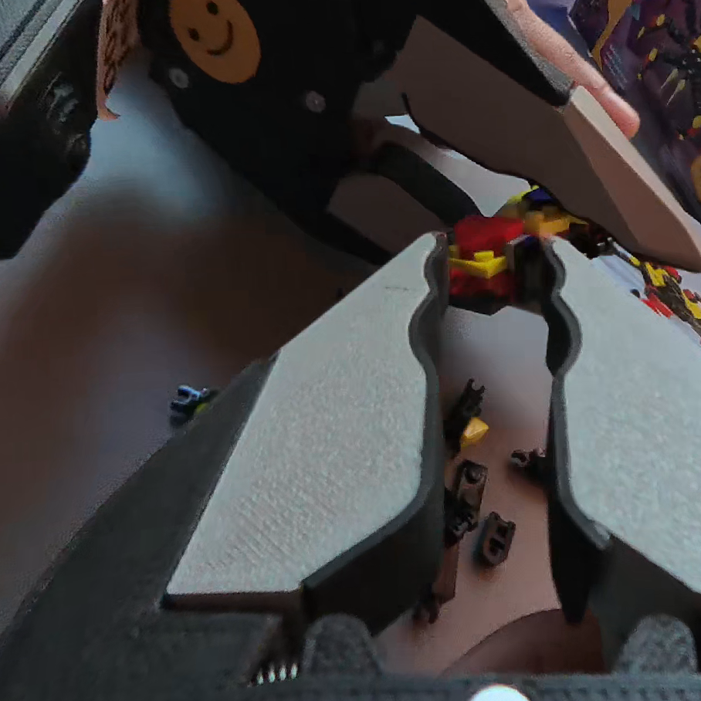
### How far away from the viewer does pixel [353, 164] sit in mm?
Depth: 184 mm.

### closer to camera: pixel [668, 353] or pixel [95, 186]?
pixel [668, 353]

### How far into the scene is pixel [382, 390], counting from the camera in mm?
Somewhere near 91 mm.

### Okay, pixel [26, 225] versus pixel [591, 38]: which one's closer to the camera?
Pixel [26, 225] is nearer the lens.

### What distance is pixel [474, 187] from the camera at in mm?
Roughly 256 mm from the viewpoint.

